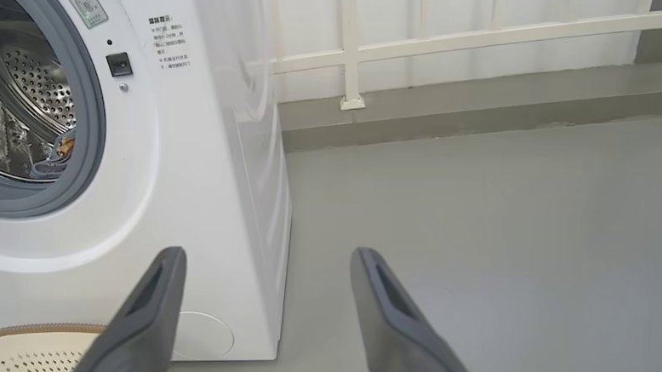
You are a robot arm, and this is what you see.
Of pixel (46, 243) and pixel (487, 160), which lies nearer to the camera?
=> pixel (46, 243)
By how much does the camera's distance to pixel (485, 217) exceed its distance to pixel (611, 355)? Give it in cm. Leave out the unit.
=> 29.8
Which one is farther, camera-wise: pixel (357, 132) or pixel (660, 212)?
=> pixel (357, 132)
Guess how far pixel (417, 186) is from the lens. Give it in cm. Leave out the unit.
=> 102.8
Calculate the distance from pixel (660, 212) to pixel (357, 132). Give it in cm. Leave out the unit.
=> 65.1
